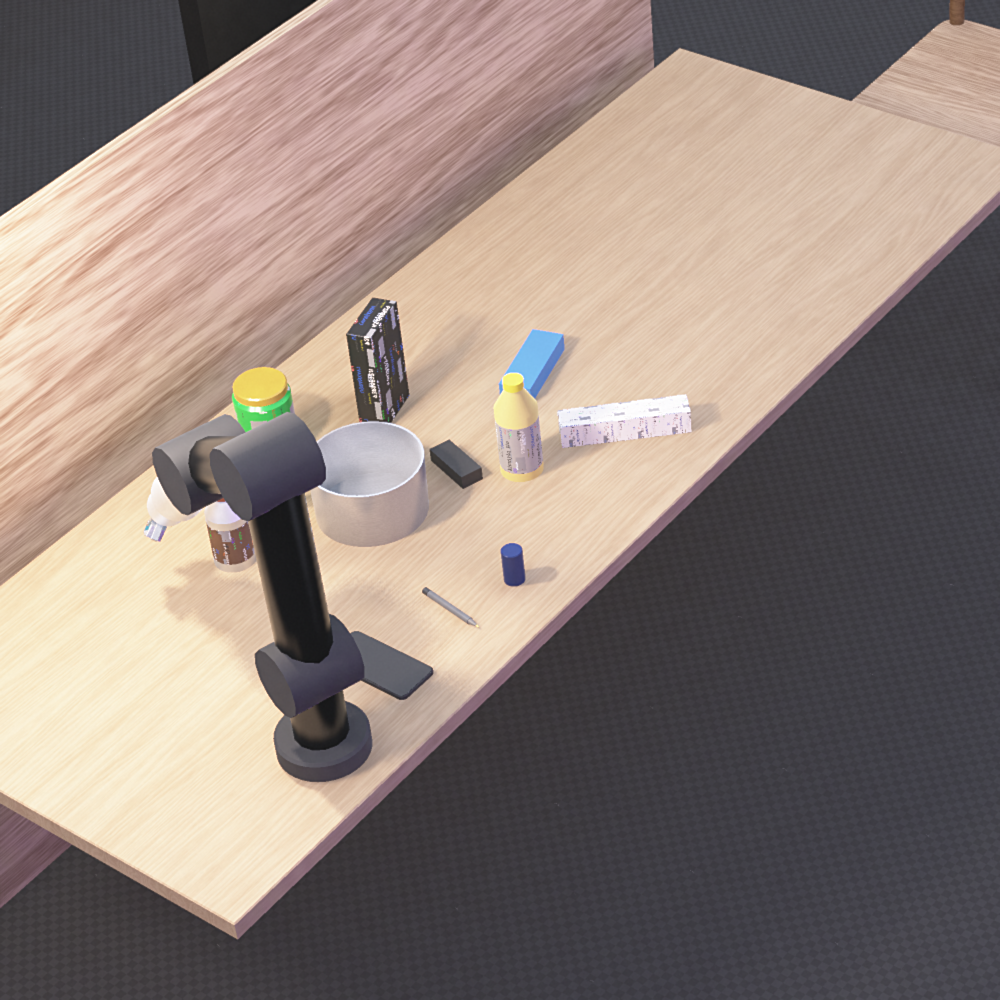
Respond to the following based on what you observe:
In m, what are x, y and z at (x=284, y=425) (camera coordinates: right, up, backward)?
(-0.258, 0.089, -3.239)

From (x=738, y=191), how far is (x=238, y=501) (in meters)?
1.499

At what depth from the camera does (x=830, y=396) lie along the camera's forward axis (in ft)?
16.492

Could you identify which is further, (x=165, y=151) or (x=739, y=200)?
(x=739, y=200)

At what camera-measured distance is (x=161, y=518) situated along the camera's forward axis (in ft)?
11.948

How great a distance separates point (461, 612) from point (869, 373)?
1596mm

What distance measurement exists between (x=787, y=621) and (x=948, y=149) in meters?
0.832

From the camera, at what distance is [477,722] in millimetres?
4448

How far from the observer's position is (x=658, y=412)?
396.6 centimetres

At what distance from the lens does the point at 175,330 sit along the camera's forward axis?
407.8 centimetres

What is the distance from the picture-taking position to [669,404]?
3.978 metres

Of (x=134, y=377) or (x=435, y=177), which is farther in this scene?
(x=435, y=177)

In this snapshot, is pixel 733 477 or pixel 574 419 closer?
pixel 574 419

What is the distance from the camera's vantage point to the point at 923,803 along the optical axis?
4225 millimetres

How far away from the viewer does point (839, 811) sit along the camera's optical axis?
13.870 feet

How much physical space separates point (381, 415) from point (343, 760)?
0.713m

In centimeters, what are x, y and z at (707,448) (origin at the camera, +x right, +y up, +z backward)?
(30.3, 7.5, -395.5)
